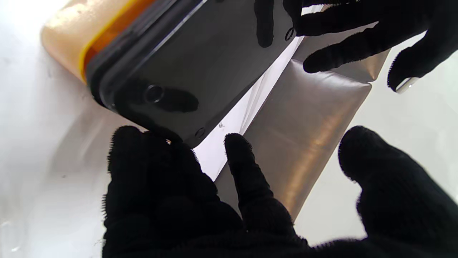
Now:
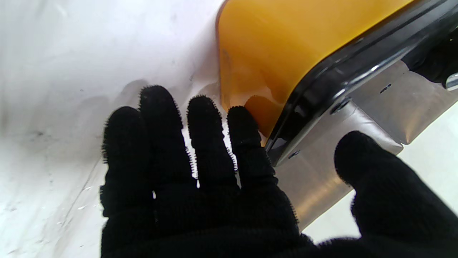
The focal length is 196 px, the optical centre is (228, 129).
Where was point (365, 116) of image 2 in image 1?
[324, 71]
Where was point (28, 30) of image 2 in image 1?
out of view
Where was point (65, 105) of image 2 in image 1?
out of view
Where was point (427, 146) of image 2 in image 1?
hidden
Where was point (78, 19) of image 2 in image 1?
out of view
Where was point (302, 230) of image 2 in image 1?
[302, 205]
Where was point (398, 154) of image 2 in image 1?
[369, 93]
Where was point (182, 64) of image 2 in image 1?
[20, 60]
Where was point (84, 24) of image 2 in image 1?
out of view
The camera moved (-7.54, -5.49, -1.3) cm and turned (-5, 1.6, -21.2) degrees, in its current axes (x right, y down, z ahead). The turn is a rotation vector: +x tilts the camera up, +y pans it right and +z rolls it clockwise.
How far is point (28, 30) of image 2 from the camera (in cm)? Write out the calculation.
Match in image 1: out of view, so can't triangulate
Depth ≈ 6.6 cm
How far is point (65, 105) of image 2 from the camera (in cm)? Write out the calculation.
Match in image 1: out of view, so can't triangulate
Depth ≈ 9.4 cm
